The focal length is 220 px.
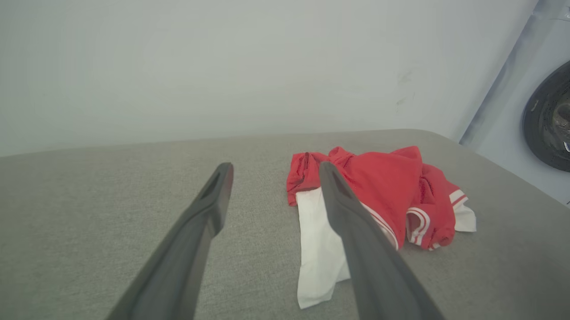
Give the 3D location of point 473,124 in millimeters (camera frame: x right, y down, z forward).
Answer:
(914, -143, 1020)

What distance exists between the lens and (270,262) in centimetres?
22.2

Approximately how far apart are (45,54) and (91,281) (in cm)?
51.6

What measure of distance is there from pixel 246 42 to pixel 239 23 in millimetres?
45

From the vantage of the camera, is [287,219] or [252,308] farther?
[287,219]

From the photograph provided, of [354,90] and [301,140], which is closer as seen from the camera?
[301,140]

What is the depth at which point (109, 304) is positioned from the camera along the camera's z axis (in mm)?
173

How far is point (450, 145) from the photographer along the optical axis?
0.557m

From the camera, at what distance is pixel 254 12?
51.2 cm

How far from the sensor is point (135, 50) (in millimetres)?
473

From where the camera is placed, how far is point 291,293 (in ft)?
0.661

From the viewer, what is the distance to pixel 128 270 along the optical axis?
19.8 cm

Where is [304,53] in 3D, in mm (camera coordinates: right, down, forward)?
(56, -279, 599)

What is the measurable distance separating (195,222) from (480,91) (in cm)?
128.0

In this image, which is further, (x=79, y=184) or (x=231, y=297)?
(x=79, y=184)

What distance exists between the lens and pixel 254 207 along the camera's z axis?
281mm

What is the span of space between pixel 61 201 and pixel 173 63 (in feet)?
1.226

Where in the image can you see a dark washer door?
(549,120)
